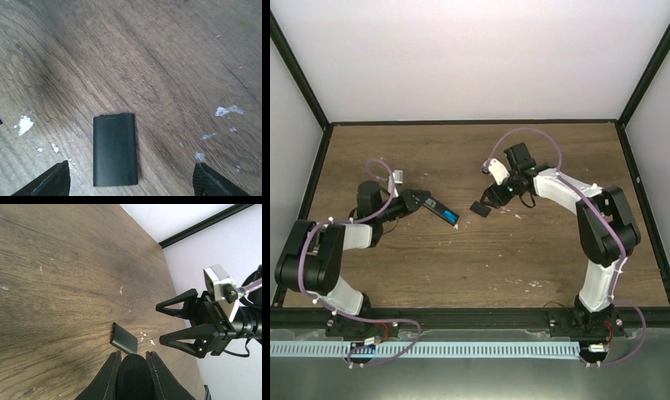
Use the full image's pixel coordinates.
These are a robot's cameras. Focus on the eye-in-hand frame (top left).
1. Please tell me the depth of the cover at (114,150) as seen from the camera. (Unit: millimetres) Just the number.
155
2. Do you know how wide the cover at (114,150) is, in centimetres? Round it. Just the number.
4
